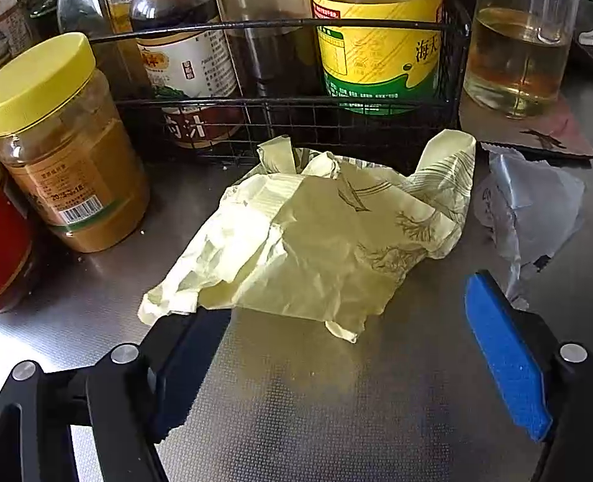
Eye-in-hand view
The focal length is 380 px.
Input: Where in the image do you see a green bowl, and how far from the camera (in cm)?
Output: green bowl not found
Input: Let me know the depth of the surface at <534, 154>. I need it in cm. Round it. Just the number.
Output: 21
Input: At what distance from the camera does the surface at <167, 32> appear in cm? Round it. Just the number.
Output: 16
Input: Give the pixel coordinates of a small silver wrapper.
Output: <531, 207>
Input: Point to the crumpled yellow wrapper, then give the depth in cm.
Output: <326, 238>, 13 cm
